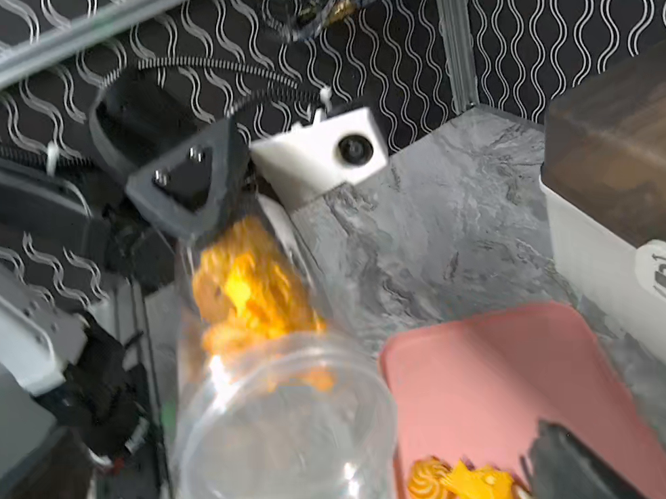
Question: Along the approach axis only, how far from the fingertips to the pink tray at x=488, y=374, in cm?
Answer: 28.1 cm

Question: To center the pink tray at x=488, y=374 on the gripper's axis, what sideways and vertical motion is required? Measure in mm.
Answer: 178 mm right, then 275 mm down

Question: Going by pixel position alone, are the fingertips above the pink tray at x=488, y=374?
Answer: no

